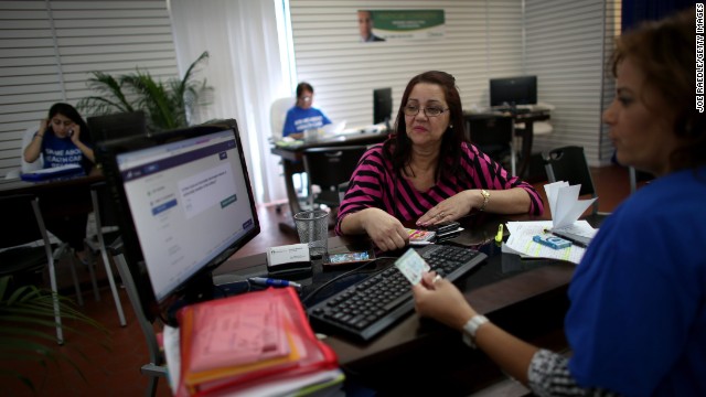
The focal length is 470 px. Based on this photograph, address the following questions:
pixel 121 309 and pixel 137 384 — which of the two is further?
pixel 121 309

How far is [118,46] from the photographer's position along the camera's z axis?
503cm

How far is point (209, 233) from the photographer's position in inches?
42.3

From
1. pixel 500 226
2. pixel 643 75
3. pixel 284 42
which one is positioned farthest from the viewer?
pixel 284 42

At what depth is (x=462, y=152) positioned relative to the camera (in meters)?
1.91

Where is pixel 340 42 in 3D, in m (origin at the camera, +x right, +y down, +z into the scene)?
(-0.17, -2.05, 6.12)

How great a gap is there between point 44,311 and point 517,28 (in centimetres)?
766

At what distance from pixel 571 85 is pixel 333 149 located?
4372 millimetres

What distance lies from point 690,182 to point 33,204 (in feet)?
10.5

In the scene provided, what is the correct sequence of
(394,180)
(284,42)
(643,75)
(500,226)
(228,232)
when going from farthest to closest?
1. (284,42)
2. (394,180)
3. (500,226)
4. (228,232)
5. (643,75)

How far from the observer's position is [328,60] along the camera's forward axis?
6.10m

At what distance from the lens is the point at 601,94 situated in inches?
244

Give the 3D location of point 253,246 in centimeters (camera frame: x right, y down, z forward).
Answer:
(-93, 45, 434)

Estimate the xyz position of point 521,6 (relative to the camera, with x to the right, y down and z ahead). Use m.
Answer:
(2.62, -2.99, 7.25)

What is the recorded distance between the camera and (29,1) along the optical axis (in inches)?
183

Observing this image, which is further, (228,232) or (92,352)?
(92,352)

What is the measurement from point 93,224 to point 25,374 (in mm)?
2889

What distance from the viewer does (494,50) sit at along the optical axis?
7223 mm

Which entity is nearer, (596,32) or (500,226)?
(500,226)

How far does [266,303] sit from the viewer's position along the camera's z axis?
2.96ft

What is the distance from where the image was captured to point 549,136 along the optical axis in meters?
7.17

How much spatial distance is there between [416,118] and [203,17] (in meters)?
4.63

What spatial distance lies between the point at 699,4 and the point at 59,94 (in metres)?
5.55
